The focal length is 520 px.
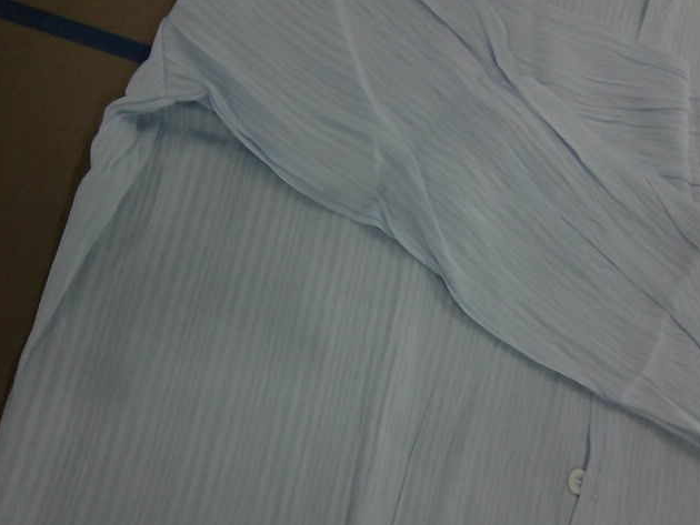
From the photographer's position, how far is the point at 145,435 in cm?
21.2

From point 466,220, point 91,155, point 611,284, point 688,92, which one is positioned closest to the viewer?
point 91,155

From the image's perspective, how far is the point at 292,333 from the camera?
234 mm

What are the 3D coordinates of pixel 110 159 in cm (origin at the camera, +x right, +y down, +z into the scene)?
(-9.9, -4.3, 21.4)

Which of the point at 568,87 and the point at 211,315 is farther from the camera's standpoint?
the point at 568,87

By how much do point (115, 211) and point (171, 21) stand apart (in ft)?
0.303

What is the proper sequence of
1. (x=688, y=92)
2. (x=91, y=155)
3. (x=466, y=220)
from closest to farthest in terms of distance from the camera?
1. (x=91, y=155)
2. (x=466, y=220)
3. (x=688, y=92)

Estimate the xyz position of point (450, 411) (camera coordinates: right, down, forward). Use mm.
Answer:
(48, 72, 248)

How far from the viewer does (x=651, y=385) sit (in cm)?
27.8

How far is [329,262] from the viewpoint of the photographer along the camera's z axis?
244mm

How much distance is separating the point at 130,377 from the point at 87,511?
53mm

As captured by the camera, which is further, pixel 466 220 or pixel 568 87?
pixel 568 87

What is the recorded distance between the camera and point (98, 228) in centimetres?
21.3

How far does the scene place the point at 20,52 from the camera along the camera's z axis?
223 millimetres

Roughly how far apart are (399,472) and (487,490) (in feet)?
0.151

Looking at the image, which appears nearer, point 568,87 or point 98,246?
point 98,246

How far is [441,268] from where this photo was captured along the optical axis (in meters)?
0.254

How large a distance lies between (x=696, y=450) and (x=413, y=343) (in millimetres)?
176

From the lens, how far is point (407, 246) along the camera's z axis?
25.4 centimetres

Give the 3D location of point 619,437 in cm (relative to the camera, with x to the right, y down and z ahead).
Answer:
(14.2, 9.3, 27.1)

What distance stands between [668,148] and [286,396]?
26.6 cm

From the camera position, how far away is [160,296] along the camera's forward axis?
222mm

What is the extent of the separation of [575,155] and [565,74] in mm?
50
